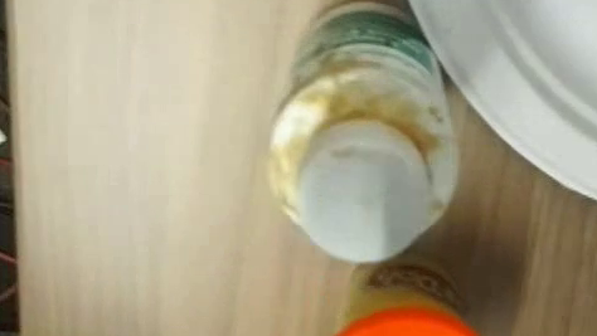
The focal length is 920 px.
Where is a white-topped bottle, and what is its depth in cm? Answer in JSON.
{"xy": [360, 144], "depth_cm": 17.7}
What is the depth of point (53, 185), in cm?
27.6
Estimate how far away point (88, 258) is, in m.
0.288
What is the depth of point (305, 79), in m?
0.199
